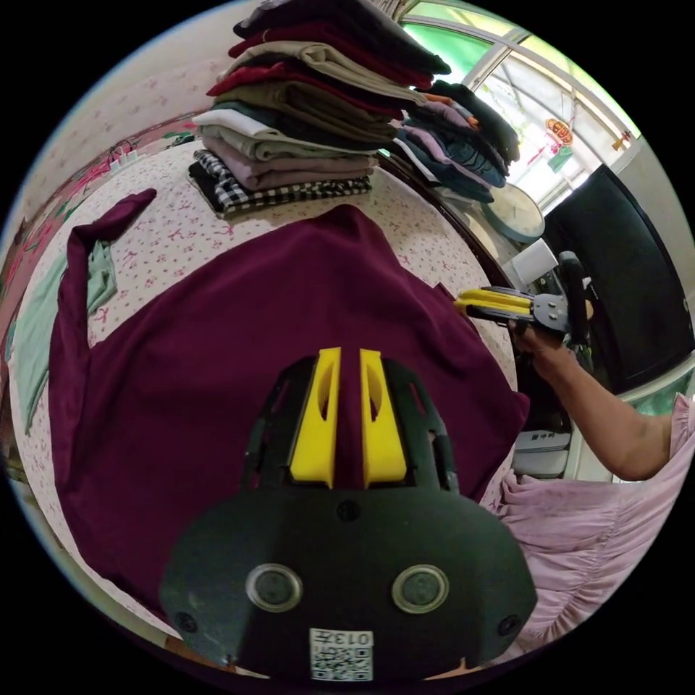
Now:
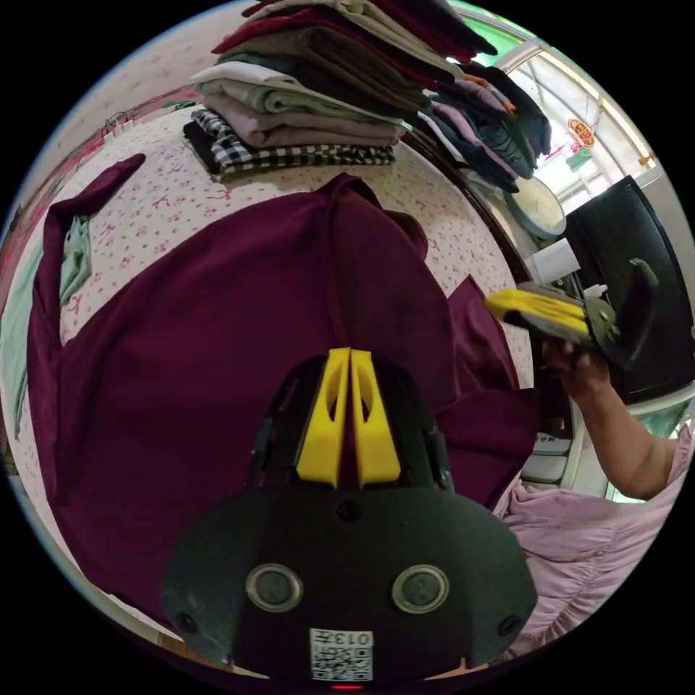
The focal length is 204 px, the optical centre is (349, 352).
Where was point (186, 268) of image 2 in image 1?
[202, 288]
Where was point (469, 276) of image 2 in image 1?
[439, 284]
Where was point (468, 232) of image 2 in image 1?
[441, 245]
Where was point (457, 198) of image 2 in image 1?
[432, 216]
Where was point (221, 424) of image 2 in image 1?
[228, 404]
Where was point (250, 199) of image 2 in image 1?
[249, 233]
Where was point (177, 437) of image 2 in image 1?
[192, 415]
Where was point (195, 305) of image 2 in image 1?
[209, 316]
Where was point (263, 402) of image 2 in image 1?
[261, 387]
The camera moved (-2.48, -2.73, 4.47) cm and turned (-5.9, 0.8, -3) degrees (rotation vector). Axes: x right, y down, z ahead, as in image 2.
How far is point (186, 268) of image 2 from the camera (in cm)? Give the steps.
Same point in image 1: (202, 288)
Lens distortion: too large to triangulate
Depth ≈ 13.1 cm
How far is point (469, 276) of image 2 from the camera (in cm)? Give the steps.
Same point in image 1: (439, 284)
Lens distortion: too large to triangulate
Depth ≈ 28.2 cm
